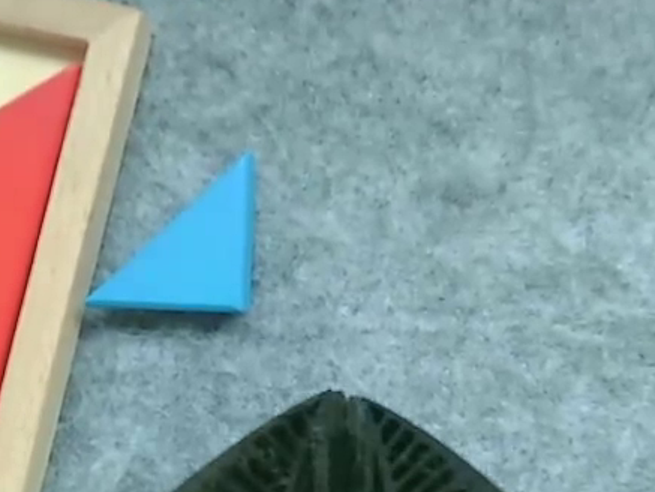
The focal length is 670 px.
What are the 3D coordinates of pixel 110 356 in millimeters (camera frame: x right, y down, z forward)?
(-48, 25, 156)

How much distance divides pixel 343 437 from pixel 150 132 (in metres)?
0.087

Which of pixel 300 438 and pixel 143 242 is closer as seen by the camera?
pixel 300 438

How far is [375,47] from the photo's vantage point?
0.160m

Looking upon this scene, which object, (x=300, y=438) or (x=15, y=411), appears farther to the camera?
(x=15, y=411)

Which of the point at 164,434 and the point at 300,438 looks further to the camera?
the point at 164,434

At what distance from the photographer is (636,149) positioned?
0.151 m

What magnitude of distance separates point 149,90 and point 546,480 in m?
0.126

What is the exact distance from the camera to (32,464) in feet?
0.480

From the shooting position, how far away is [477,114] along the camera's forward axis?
6.11 inches

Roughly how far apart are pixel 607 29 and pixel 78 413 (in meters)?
0.148

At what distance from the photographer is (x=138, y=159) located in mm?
162

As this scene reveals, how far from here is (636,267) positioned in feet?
0.483

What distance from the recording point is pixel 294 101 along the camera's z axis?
0.160 metres

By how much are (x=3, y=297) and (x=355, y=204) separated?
0.077 m

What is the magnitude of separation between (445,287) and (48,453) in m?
0.093

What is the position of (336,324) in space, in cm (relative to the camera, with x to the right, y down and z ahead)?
(0.2, 1.8, 15.2)

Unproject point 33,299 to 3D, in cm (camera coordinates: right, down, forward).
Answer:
(-6.2, 1.1, 14.9)

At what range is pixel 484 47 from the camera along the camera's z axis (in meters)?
0.158

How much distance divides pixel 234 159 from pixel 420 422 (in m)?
0.073

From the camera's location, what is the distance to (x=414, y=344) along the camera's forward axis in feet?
0.490
